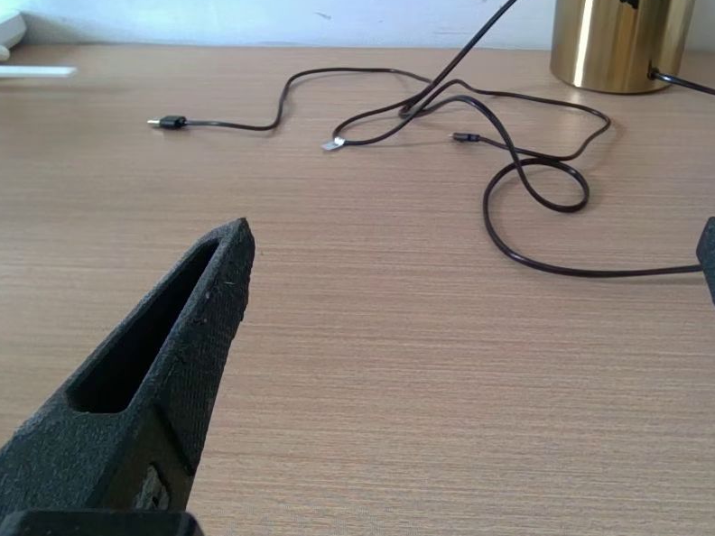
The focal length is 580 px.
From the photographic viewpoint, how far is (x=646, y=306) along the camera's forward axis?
29.9cm

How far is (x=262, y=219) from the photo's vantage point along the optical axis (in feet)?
1.269

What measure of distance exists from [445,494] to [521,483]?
0.102 feet

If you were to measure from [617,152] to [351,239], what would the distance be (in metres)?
0.215

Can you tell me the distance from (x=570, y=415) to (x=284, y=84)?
1.361 feet

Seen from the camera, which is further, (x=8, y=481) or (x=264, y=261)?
(x=264, y=261)

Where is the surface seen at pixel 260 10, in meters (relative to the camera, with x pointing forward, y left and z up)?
(0.614, 0.098, 0.265)

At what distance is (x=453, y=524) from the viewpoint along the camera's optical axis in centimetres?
22.1

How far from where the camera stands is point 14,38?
643mm

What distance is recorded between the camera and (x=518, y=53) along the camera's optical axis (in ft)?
1.904

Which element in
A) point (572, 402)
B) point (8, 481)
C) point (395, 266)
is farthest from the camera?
point (395, 266)

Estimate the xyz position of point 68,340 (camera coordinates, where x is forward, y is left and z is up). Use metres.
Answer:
(0.319, 0.146, -0.037)

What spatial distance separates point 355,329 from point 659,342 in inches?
6.07

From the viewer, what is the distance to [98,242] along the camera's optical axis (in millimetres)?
383

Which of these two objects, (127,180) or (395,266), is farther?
(127,180)

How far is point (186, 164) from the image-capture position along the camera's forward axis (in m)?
0.450

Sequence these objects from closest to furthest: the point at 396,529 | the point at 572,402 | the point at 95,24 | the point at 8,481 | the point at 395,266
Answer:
1. the point at 8,481
2. the point at 396,529
3. the point at 572,402
4. the point at 395,266
5. the point at 95,24

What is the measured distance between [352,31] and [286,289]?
0.380 metres

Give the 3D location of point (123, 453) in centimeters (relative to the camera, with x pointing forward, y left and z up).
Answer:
(7.2, 2.7, -2.2)

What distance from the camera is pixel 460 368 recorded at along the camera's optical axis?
0.279 m

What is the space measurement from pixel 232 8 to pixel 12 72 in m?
0.209

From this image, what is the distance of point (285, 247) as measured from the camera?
36.3 cm
